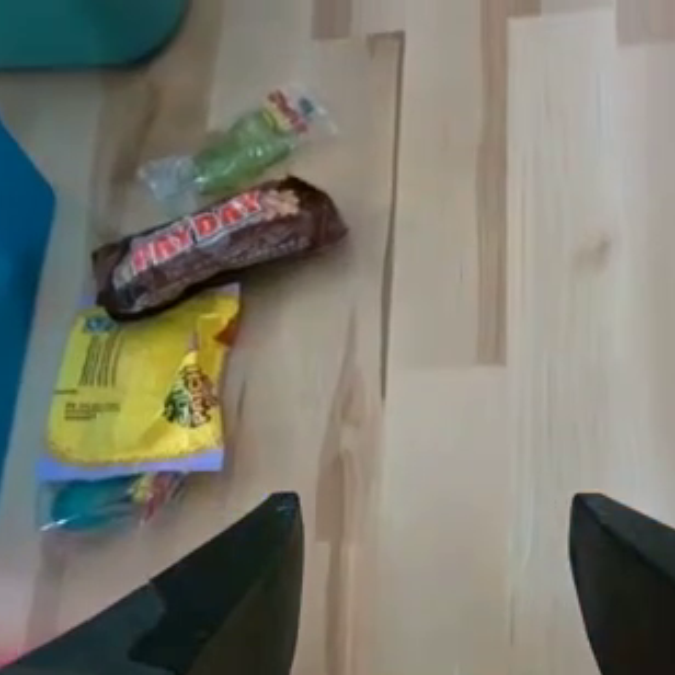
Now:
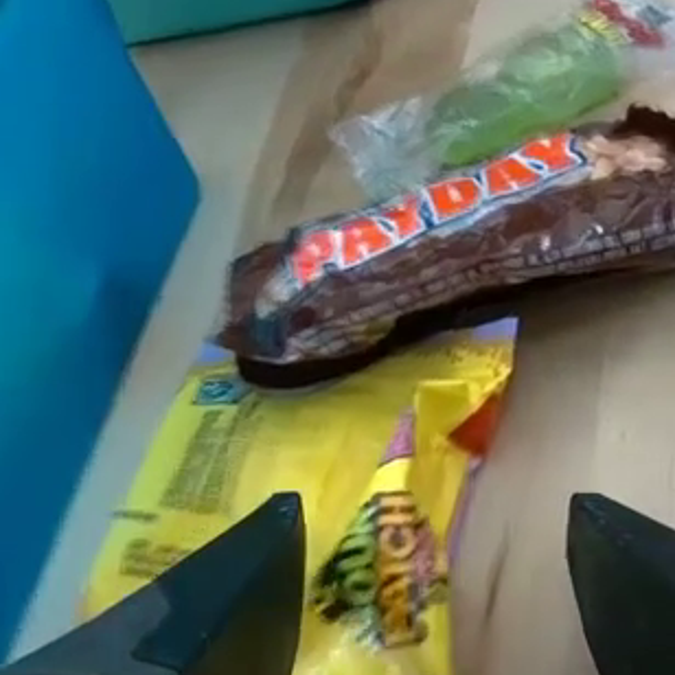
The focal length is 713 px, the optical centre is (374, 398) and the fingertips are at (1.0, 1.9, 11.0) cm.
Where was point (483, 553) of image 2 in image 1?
[235, 386]
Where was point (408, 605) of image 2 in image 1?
[202, 408]
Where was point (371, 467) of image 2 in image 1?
[181, 356]
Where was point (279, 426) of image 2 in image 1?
[132, 341]
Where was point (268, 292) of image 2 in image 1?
[118, 274]
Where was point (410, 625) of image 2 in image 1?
[204, 415]
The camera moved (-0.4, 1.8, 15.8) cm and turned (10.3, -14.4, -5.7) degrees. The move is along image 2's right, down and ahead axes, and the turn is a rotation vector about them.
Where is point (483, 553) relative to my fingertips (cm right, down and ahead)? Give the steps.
Same point in image 1: (235, 386)
Lens distortion: small
Corrected for the turn = (235, 386) rotated by (-10.3, 14.4, 5.7) degrees = (411, 510)
Parallax in x = 411 - 483 = -72 px
Pixels from centre = 411 - 374 = 37 px
Depth = (focal length × move right - pixels from centre × move ahead) / parallax = (713 × (-0.4) - 37 × 15.8) / (-72) = (-285.2 - 584.6) / (-72) = -869.8 / (-72) = 12.1 cm
Right of the camera = (x - centre x) × depth / focal length = (483 - 374) × 12.1 / 713 = 1.8 cm
Down from the camera = (y - centre y) × depth / focal length = (553 - 398) × 12.1 / 713 = 2.6 cm
Offset = (right, down, depth) - fingertips = (1.8, 2.6, 12.1) - (1.0, 1.9, 11.0) = (0.8, 0.7, 1.1) cm
Between the fingers? maybe
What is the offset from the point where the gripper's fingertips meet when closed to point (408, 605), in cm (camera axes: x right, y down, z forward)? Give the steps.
Same point in image 1: (202, 408)
Lens distortion: small
Corrected for the turn = (202, 408) rotated by (-10.3, 14.4, 5.7) degrees = (377, 528)
Parallax in y = 528 - 605 = -77 px
Pixels from centre = 528 - 398 = 130 px
Depth = (focal length × move down - pixels from centre × move ahead) / parallax = (713 × 1.8 - 130 × 15.8) / (-77) = (1283.4 - 2054) / (-77) = -770.6 / (-77) = 10.0 cm
Right of the camera = (x - centre x) × depth / focal length = (408 - 374) × 10.0 / 713 = 0.5 cm
Down from the camera = (y - centre y) × depth / focal length = (605 - 398) × 10.0 / 713 = 2.9 cm
Offset = (right, down, depth) - fingertips = (0.5, 2.9, 10.0) - (1.0, 1.9, 11.0) = (-0.5, 1.0, -1.0) cm
Between the fingers? yes
